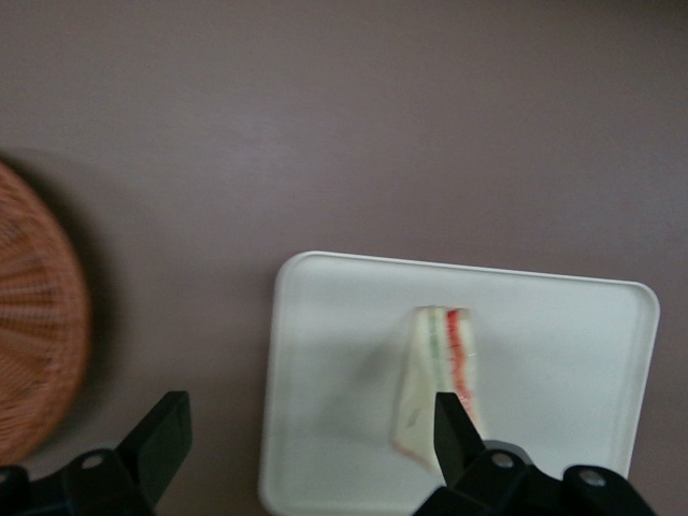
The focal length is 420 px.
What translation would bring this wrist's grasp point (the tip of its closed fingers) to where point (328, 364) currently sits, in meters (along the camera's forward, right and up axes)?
(0.236, -0.006, -0.045)

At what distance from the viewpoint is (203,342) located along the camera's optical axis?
0.387 metres

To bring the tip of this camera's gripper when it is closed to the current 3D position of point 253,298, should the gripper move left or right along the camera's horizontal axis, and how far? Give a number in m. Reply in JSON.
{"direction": "left", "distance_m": 0.075}

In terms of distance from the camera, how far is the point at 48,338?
358mm

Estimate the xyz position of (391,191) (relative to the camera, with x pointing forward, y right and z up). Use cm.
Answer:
(38.7, 4.2, 6.7)

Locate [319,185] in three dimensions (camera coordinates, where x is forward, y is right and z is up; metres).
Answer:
(0.381, -0.025, 0.071)

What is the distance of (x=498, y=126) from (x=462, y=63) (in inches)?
2.58

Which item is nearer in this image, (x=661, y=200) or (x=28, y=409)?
(x=28, y=409)

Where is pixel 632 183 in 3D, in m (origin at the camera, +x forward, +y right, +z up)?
(0.407, 0.281, 0.079)

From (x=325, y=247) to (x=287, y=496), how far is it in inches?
9.80

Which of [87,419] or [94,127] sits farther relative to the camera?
[87,419]

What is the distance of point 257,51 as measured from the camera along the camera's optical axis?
363 millimetres

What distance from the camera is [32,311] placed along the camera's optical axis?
35.7cm

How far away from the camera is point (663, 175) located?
409 mm

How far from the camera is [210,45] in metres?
0.359

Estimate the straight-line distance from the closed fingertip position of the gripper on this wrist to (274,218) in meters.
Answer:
0.242

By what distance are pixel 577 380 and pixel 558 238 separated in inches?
5.82

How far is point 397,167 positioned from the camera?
0.385 metres

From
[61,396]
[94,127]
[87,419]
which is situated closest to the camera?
[61,396]

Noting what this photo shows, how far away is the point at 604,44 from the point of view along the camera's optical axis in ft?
1.276

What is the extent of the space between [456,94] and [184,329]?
332 millimetres

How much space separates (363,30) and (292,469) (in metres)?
0.417

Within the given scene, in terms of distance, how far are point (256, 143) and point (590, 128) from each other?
12.45 inches

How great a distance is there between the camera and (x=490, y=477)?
97mm

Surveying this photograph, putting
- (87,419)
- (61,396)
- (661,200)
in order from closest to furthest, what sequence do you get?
(61,396) → (87,419) → (661,200)

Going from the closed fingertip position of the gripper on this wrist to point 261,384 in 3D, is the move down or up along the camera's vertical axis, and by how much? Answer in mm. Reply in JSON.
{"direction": "down", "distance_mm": 63}
